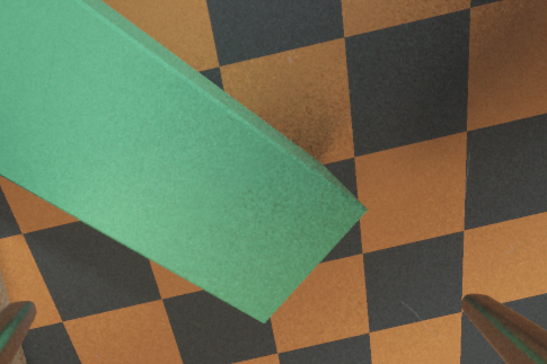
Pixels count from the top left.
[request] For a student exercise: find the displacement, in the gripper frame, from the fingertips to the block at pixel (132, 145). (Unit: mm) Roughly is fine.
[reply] Left: 25 millimetres, up: 31 millimetres, forward: 14 millimetres.
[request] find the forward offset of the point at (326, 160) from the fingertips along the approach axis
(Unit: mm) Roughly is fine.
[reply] 54 millimetres.
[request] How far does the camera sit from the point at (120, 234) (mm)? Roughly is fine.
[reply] 99 millimetres.
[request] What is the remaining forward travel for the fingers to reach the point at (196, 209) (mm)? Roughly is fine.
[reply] 15 millimetres.
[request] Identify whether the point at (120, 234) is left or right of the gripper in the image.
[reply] Left.
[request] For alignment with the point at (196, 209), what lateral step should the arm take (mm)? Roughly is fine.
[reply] Left: 12 millimetres.
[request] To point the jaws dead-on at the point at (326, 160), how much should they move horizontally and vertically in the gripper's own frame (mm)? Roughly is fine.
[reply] Right: 29 millimetres, up: 16 millimetres.
